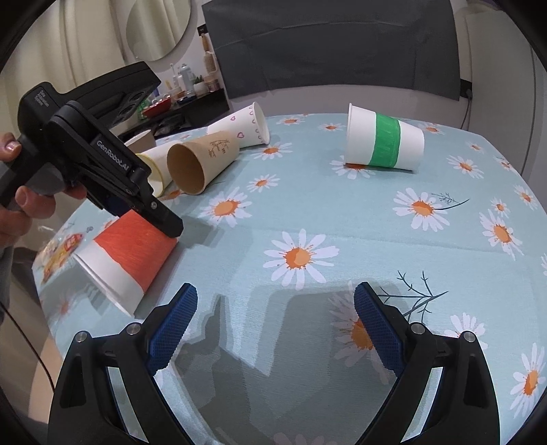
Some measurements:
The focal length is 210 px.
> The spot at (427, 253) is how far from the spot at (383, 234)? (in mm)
approx. 42 mm
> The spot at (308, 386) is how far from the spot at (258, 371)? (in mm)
approx. 31 mm
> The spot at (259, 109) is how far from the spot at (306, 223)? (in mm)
approx. 231 mm
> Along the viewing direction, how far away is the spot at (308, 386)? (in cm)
approx. 9.1 cm
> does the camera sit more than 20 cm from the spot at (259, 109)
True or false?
true
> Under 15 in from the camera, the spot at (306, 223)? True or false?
true
